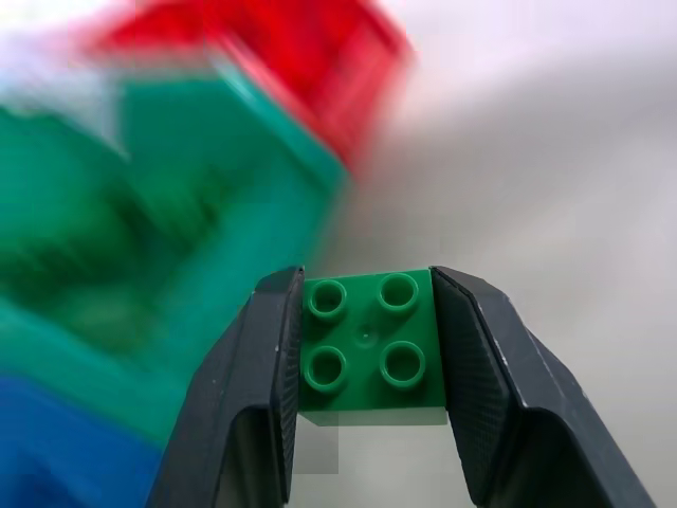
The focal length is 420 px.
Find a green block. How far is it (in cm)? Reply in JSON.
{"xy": [370, 348], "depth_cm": 8.4}
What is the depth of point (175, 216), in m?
0.18
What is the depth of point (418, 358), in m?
0.08
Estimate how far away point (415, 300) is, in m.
0.09
